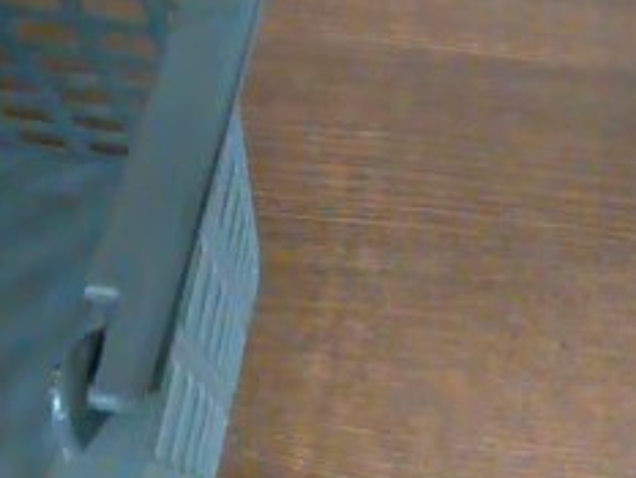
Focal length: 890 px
The spot at (x=626, y=326) has a depth from the camera of 0.431 metres.
The spot at (x=378, y=446) has a depth from the camera of 0.426 metres.
The spot at (x=473, y=181) has a depth from the camera of 0.465 metres.
The spot at (x=427, y=55) has a depth from the camera of 0.493 metres.
The spot at (x=124, y=301) has a depth from the camera of 0.161 metres.
The spot at (x=28, y=203) has a depth from the camera of 0.473 metres.
The direct distance between the spot at (x=626, y=326) and the spot at (x=514, y=430) works out to 0.076 metres.
From the lens, the spot at (x=514, y=430) is about 0.421 metres away.
